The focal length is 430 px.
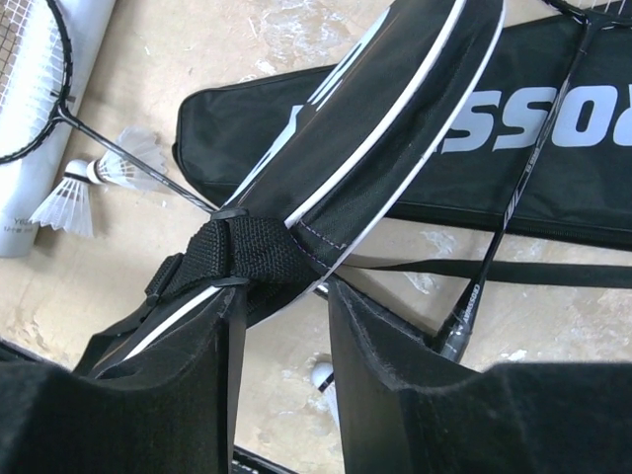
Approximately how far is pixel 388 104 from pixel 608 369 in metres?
0.127

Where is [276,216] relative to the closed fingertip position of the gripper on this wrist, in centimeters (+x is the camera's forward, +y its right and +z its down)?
(1.0, -0.4, -2.5)

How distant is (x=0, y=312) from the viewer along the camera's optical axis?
50.1 cm

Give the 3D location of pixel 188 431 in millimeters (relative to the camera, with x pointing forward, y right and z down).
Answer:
(65, -20, 30)

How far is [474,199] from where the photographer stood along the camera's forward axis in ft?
1.245

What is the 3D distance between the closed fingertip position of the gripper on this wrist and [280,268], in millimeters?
7

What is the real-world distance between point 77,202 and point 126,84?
0.133 m

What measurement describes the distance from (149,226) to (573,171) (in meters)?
0.400

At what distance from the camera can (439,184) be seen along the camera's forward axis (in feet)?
1.255

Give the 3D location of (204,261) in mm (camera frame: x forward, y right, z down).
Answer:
(154, -41, 9)

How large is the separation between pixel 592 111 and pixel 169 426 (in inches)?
15.86

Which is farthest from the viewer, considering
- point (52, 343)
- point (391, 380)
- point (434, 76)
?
point (52, 343)

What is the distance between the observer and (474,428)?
1.61 inches

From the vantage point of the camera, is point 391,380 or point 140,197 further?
point 140,197

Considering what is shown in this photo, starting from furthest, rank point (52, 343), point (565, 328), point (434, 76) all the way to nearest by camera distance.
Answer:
point (52, 343) > point (565, 328) > point (434, 76)

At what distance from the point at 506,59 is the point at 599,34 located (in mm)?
68

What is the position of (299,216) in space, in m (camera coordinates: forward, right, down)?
(0.155, -0.006, -0.007)

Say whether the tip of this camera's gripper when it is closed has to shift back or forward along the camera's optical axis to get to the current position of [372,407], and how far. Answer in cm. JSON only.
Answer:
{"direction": "back", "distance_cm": 7.7}

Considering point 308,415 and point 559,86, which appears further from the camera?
point 308,415

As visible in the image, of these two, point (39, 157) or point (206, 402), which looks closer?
point (206, 402)

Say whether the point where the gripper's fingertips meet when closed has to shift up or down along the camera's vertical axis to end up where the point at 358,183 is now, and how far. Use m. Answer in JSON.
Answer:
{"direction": "up", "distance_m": 0.037}

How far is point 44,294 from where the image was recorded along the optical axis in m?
0.486

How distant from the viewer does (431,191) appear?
386 mm

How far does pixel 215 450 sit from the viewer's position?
0.288ft

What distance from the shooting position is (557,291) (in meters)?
0.383

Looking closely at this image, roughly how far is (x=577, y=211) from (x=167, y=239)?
384 millimetres

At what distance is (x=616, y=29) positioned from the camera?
13.56 inches
